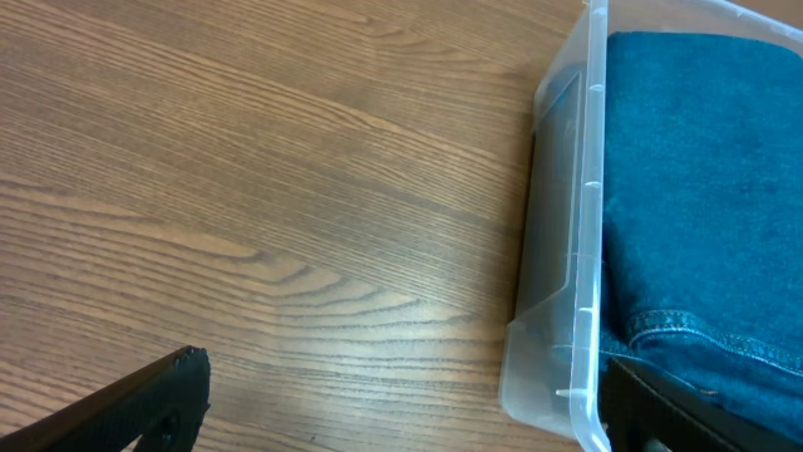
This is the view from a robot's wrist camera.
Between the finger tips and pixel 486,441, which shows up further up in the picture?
The finger tips.

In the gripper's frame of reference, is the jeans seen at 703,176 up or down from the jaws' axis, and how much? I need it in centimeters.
2.3 cm down.

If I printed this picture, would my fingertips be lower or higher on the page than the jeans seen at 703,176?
Lower.

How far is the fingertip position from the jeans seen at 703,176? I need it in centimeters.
30.1 cm.

